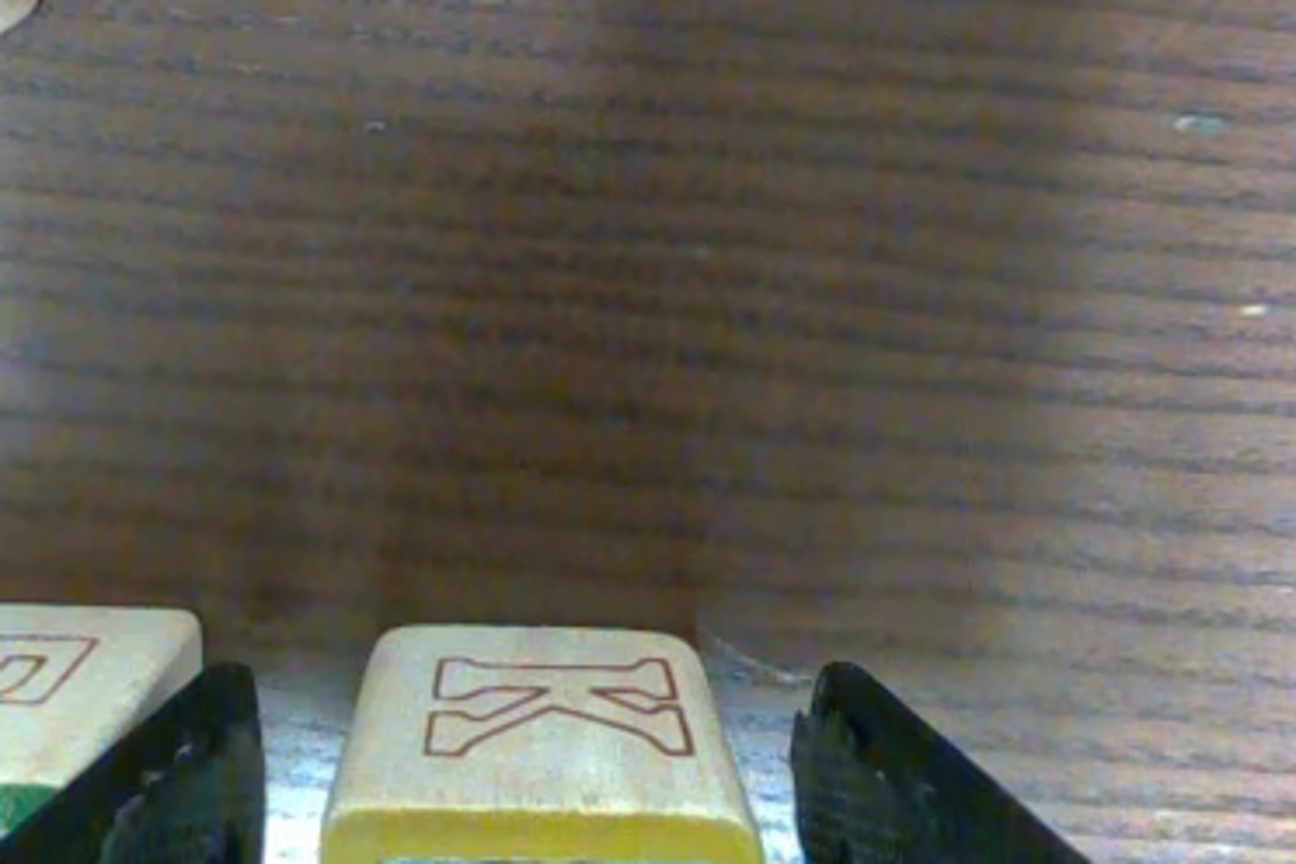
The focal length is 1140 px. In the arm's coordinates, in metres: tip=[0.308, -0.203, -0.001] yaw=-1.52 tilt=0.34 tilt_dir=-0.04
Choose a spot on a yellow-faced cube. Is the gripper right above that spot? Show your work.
Yellow-faced cube: at (538, 816)
Where the gripper would land: (510, 731)
Gap right in the image ≈ 0.001 m
Gap up in the image ≈ 0.005 m (measured in the arm's xy plane; from this camera angle, the point appears below the landing spot)
Image right, in the arm's axes = (cos(yaw), sin(yaw)) = (cos(-1.52), sin(-1.52)) = (0.051, -0.999)
Image up, in the arm's axes = (-sin(yaw), cos(yaw)) = (0.999, 0.051)
Move = gap right × image right + gap up × image up = 0.001 × (0.051, -0.999) + 0.005 × (0.999, 0.051) = (0.005, -0.001) m
Goal = tip + move = (0.308, -0.203) + (0.005, -0.001) = (0.313, -0.204) m
Length of the move = √(0.005² + (-0.001)²) = 0.005 m
Lined up (within 0.02 m)? 0.005 < 0.02, so yes
